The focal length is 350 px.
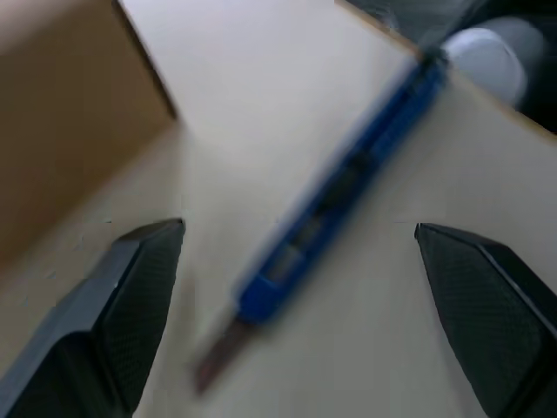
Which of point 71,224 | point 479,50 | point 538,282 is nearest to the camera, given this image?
point 538,282

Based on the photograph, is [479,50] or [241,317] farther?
[479,50]

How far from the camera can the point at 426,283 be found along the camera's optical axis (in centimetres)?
10.2

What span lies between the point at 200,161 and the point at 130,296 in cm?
8.3

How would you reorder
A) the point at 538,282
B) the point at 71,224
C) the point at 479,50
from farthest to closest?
the point at 479,50
the point at 71,224
the point at 538,282

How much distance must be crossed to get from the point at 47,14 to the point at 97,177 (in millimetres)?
57

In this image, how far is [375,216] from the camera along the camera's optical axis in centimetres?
11.6

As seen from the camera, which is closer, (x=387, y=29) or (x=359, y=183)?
(x=359, y=183)

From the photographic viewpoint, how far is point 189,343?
10.4 centimetres

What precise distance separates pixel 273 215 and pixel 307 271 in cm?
2.4

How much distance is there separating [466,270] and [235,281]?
2.63 inches

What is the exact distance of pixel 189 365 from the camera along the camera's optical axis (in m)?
0.10

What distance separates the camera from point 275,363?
99 millimetres

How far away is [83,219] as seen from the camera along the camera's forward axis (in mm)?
134

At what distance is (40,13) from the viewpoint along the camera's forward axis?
0.10 m

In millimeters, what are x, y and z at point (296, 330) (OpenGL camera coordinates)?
(6, -36, -102)

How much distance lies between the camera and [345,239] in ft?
0.37

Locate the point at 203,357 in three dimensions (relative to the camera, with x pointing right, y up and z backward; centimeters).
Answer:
(-2.1, -4.4, -10.2)

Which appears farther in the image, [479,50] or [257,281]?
[479,50]

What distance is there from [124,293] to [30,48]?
8.1 cm

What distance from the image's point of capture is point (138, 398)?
7.0 cm

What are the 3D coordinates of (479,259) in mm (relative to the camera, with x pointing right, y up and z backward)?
(43, -11, -72)
